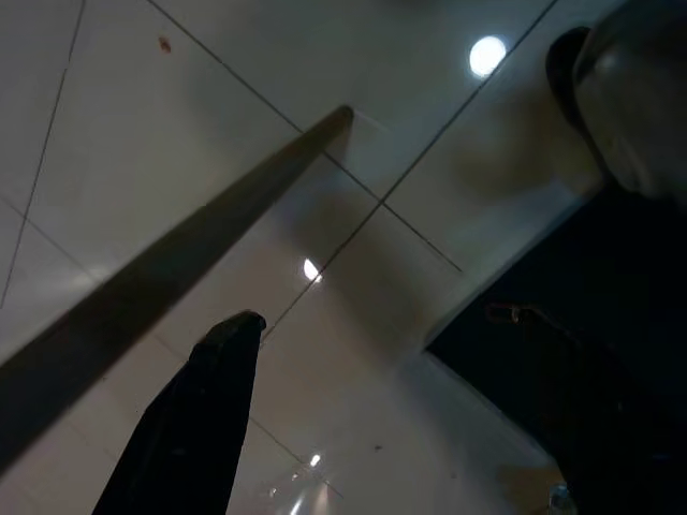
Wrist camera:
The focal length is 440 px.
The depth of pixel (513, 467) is 815 mm.
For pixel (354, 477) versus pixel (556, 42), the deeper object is pixel (354, 477).
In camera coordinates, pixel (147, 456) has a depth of 67 mm.
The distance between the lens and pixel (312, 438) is 918 mm.
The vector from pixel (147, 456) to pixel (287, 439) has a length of 958 mm.
